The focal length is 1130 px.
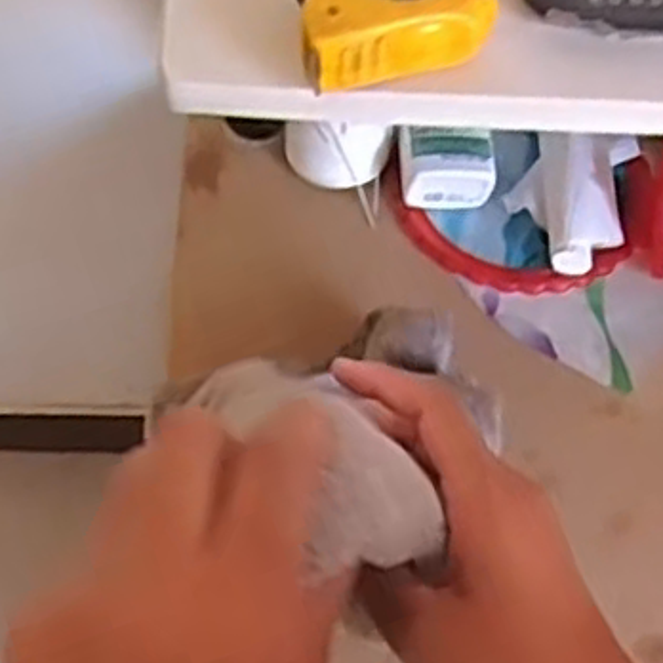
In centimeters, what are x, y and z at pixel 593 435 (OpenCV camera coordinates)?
(16.0, 6.3, 68.3)

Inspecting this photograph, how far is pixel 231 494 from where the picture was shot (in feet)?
0.896

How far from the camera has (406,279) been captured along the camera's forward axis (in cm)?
72.5

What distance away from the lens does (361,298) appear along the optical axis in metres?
0.715

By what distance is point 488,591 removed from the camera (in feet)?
1.183

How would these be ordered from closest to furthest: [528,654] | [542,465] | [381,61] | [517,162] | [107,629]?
1. [107,629]
2. [528,654]
3. [381,61]
4. [542,465]
5. [517,162]

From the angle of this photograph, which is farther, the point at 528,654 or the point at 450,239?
the point at 450,239

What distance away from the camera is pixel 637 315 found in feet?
2.361

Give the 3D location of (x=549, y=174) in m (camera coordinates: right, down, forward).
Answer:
(0.142, -0.103, 0.736)

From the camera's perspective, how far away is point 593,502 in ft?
2.173

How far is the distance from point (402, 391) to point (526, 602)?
0.271 ft

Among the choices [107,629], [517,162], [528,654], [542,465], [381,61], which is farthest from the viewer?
[517,162]

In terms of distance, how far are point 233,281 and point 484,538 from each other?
397 mm

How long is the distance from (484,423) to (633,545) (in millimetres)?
161

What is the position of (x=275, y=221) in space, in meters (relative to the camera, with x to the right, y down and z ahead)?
(-0.036, -0.071, 0.745)

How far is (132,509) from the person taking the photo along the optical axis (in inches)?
10.52

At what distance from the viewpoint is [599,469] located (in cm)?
67.2

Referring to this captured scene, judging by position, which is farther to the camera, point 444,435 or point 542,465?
point 542,465

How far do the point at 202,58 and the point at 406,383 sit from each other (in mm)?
205

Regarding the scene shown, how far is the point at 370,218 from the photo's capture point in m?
0.744

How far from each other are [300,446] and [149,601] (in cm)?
5.3

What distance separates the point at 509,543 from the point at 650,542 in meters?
0.316

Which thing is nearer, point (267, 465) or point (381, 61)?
point (267, 465)
